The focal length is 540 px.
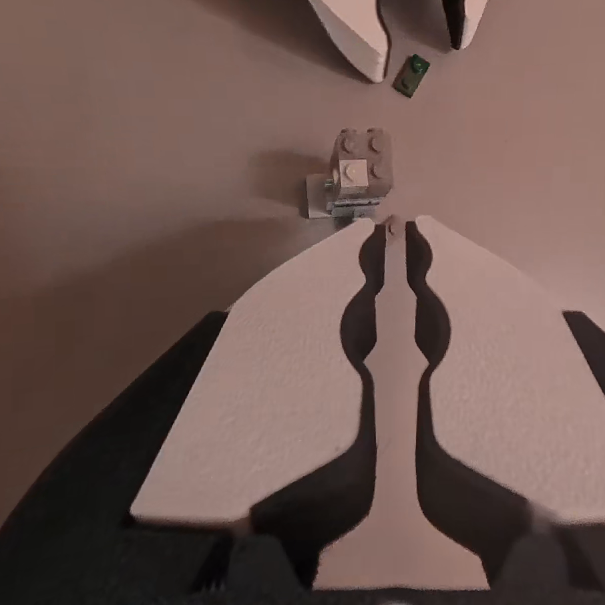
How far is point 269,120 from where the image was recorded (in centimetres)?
20.7

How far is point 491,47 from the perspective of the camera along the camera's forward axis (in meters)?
0.207

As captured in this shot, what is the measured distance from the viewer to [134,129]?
207mm

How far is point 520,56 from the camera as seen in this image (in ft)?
0.678

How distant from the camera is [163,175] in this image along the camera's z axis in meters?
0.207

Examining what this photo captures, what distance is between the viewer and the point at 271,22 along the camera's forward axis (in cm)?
20.7

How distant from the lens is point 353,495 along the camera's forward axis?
0.244ft

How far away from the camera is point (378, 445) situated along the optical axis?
20.6 cm

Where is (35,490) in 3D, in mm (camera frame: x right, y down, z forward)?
(-32, 23, 76)

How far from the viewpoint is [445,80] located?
0.679ft

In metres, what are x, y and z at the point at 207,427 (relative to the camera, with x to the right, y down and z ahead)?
(-0.012, 0.017, 0.079)
